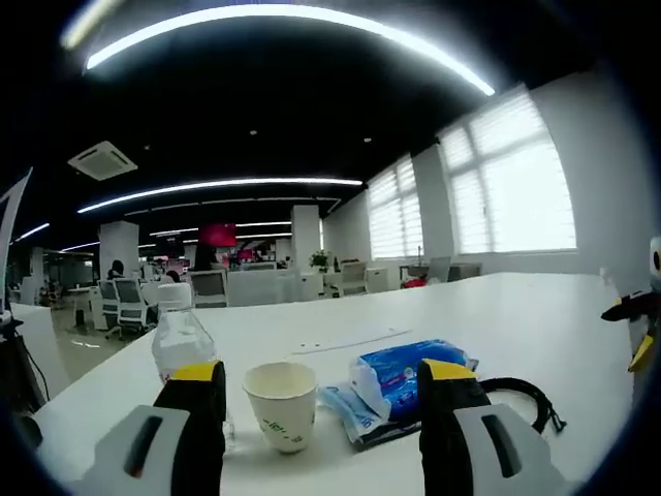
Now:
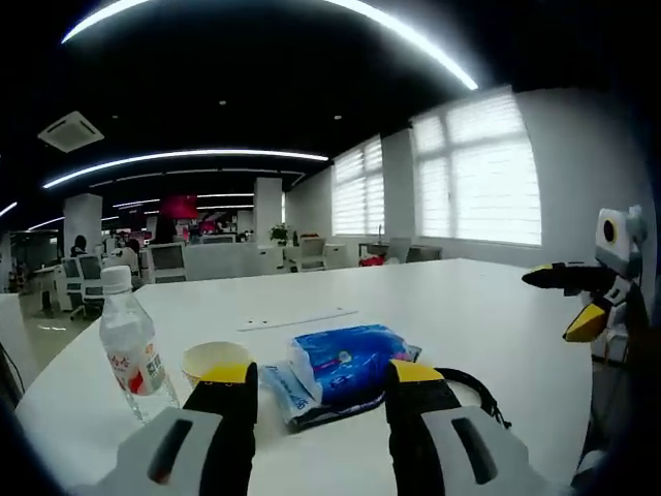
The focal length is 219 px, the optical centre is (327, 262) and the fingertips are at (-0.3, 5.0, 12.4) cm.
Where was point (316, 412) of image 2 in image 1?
[383, 430]
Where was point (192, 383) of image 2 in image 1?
[257, 404]
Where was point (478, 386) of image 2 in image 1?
[534, 392]
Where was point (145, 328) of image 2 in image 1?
[204, 348]
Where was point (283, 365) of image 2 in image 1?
[345, 385]
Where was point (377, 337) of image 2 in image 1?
[440, 350]
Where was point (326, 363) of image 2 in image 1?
[393, 379]
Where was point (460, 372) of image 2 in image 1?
[518, 380]
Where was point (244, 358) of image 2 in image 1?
[309, 378]
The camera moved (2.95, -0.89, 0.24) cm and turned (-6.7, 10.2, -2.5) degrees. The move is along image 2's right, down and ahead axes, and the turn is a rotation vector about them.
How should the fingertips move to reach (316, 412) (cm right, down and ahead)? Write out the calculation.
In image 1: (383, 430)
Lens distortion: too large to triangulate
Depth ≈ 19.4 cm
Right of the camera ≈ -1.2 cm
Down from the camera ≈ 16.1 cm
Offset = (right, down, depth) − fingertips = (-1.2, 16.1, 19.4) − (-0.3, 5.0, 12.4) = (-0.9, 11.1, 7.0) cm
Is that point where the fingertips would close? no
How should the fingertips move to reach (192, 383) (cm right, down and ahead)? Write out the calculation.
In image 1: (257, 404)
Lens distortion: too large to triangulate
Depth ≈ 14.8 cm
Right of the camera ≈ -12.3 cm
Down from the camera ≈ 11.0 cm
Offset = (right, down, depth) − fingertips = (-12.3, 11.0, 14.8) − (-0.3, 5.0, 12.4) = (-12.0, 6.0, 2.4) cm
Is that point where the fingertips would close? no
